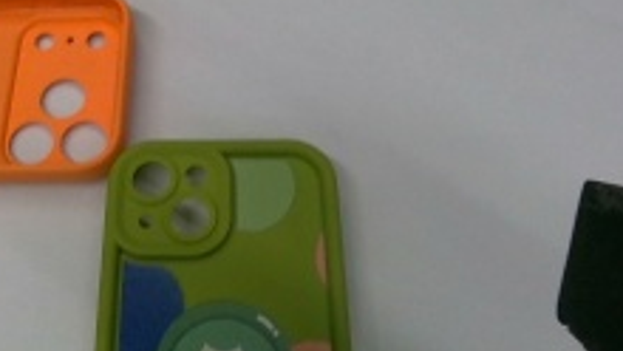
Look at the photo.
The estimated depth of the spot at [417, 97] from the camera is 0.23 metres.
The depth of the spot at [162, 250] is 0.19 metres.
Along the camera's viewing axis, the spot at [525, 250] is 0.21 metres out.
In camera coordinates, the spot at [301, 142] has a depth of 0.21 metres.
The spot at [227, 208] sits 0.19 metres from the camera.
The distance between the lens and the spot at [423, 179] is 0.22 metres.
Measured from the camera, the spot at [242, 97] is 0.22 metres away.
